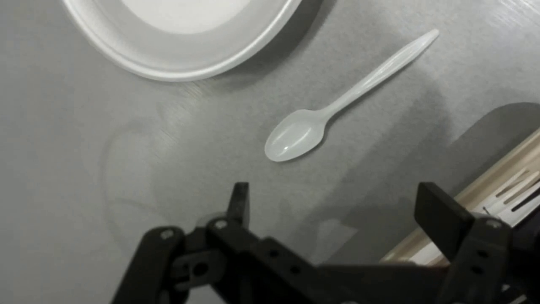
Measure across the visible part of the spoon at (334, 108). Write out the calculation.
True size ≈ 13.3 cm
Endpoints: (266, 154), (426, 47)
Size in the image = √((426 - 266)² + (154 - 47)²) = 192 px
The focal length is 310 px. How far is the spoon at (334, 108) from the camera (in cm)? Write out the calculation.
Distance = focal length · true size / size in the image = 310 · 13.3 / 192 = 21.5 cm
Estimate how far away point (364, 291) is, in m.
0.084
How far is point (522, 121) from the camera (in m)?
0.195
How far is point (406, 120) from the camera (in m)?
0.214
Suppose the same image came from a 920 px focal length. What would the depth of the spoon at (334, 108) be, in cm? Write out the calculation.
Distance = focal length · true size / size in the image = 920 · 13.3 / 192 = 63.7 cm
